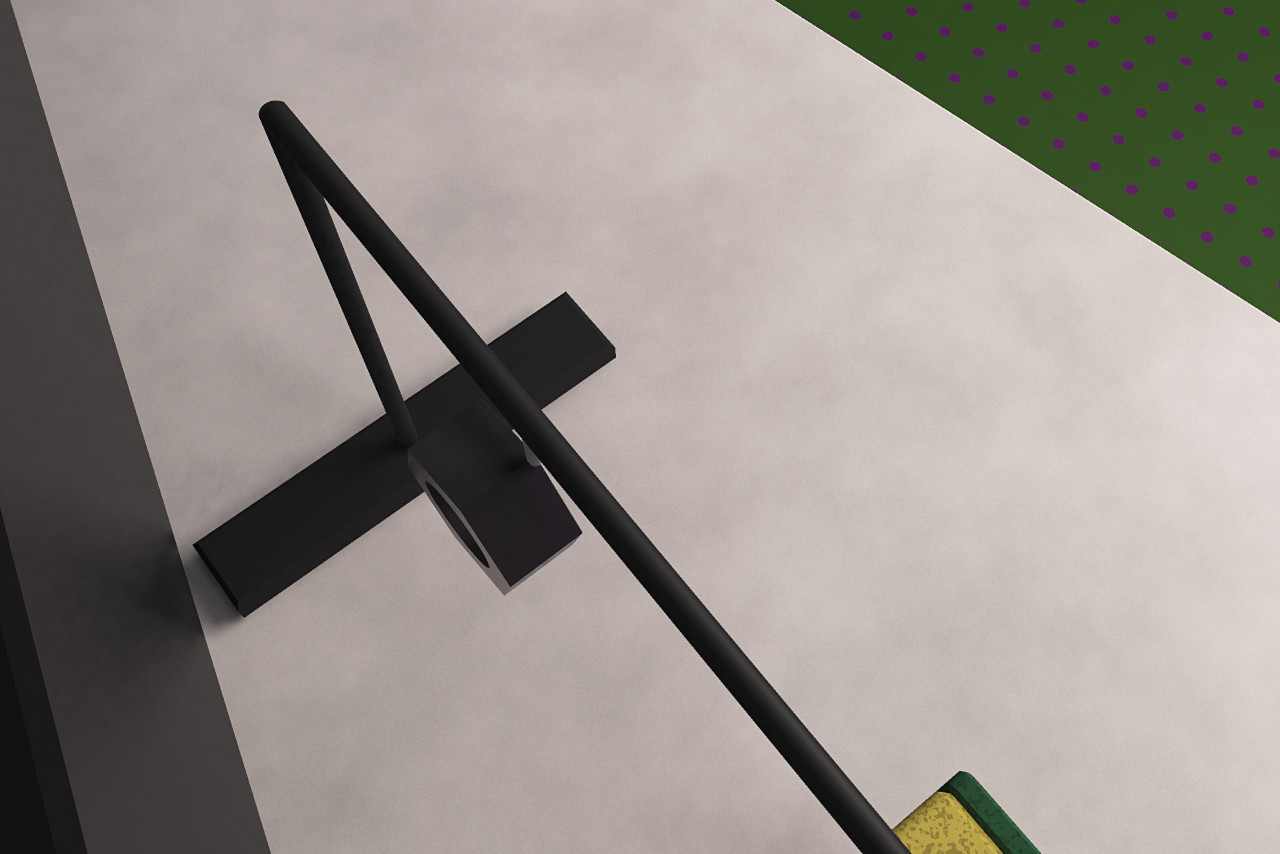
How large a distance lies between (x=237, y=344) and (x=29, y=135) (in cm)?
10.8

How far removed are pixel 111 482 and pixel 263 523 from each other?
0.205 feet

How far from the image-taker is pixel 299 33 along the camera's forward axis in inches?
22.74

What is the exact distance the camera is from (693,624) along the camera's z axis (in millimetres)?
263

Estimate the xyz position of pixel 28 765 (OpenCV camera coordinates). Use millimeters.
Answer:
(-199, 110, 452)

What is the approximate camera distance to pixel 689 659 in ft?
1.53

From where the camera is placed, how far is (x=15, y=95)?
516 millimetres

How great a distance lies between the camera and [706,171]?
54.7 centimetres

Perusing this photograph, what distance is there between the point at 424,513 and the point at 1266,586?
292 millimetres

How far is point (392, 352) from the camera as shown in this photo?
51.6cm

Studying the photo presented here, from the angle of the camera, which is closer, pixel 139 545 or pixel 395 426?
pixel 139 545

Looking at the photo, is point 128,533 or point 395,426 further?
point 395,426

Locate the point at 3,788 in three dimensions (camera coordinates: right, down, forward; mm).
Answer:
(-206, 117, 449)

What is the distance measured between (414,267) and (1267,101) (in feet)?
5.11

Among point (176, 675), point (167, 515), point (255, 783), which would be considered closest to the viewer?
point (176, 675)

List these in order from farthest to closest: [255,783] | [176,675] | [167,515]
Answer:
[167,515] > [255,783] > [176,675]

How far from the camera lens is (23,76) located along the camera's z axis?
547 mm

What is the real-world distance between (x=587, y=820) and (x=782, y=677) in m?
0.08

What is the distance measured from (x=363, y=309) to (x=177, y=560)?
13.7 centimetres

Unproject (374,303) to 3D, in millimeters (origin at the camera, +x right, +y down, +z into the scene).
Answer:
(-100, -47, 524)

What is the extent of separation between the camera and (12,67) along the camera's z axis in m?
0.53

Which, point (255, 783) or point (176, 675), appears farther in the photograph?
point (255, 783)

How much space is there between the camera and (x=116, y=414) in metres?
0.47
